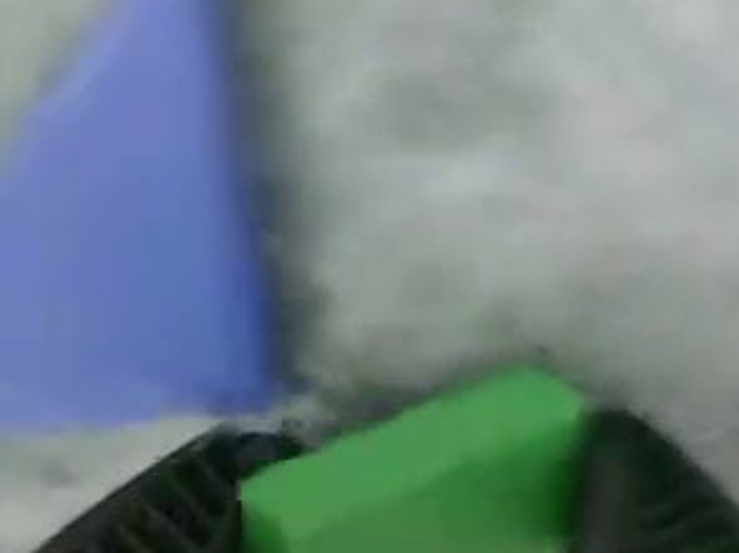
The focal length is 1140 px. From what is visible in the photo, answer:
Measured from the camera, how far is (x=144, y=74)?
10.5cm

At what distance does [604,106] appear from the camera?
11.5cm

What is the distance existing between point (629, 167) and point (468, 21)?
23mm

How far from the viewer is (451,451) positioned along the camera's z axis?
11.8 cm

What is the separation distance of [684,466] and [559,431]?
0.56 inches

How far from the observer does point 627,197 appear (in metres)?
0.120

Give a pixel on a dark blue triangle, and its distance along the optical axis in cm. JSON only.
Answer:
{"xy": [99, 245], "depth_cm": 11.3}

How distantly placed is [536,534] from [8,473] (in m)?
0.061

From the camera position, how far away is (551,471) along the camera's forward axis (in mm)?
125

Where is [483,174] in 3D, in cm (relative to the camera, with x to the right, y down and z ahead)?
(1.2, -1.1, 11.8)

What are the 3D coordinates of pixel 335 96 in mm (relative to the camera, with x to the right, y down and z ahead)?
(-3, -18, 113)

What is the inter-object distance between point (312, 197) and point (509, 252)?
2.2cm

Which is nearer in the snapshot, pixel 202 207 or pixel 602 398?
pixel 202 207

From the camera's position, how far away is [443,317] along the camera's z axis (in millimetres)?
127

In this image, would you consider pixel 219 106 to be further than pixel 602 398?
No

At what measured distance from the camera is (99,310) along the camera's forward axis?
11.7 centimetres

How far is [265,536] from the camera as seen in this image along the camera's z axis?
0.364 feet
